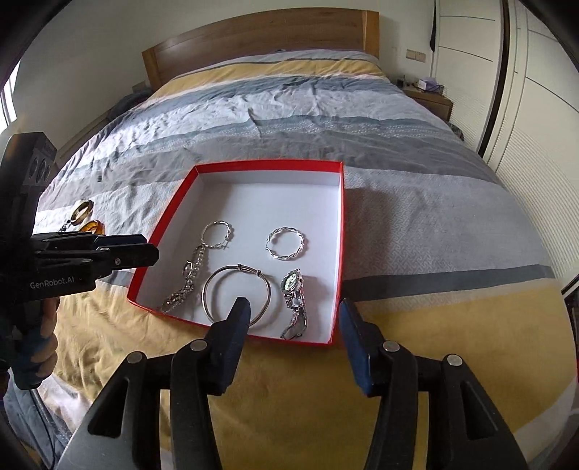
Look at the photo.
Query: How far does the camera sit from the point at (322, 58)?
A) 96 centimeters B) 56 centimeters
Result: A)
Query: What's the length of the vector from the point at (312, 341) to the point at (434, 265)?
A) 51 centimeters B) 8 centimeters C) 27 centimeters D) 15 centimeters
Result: D)
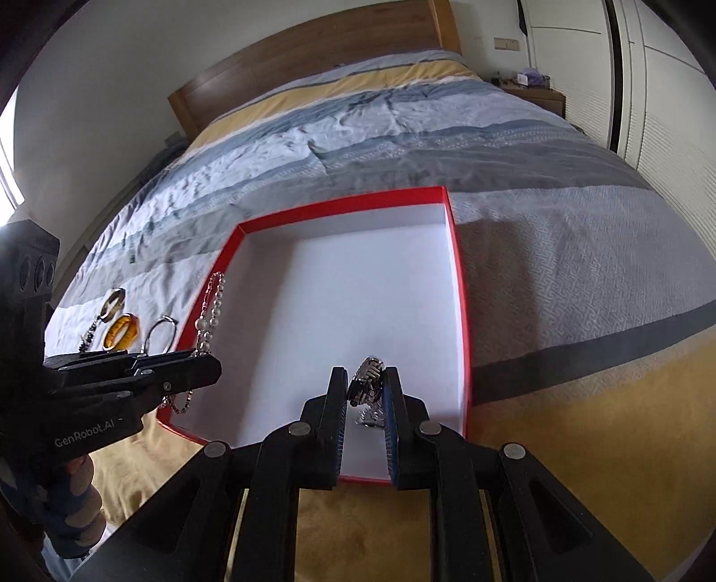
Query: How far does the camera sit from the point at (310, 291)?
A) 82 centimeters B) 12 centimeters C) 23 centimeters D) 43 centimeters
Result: C)
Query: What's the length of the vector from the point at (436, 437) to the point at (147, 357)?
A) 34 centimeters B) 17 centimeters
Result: B)
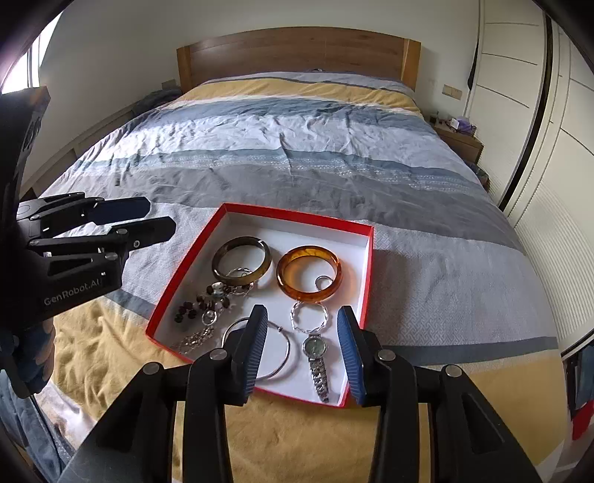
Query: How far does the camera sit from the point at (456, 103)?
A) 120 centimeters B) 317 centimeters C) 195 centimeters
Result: A)
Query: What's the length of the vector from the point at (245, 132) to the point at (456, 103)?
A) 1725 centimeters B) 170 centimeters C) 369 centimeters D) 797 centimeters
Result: B)
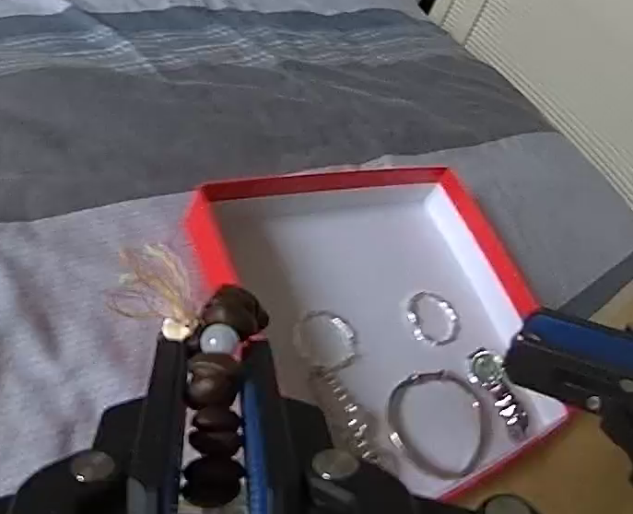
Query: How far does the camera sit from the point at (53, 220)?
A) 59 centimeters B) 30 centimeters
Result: B)
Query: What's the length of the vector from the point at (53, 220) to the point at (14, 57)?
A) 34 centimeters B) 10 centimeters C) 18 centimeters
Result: C)
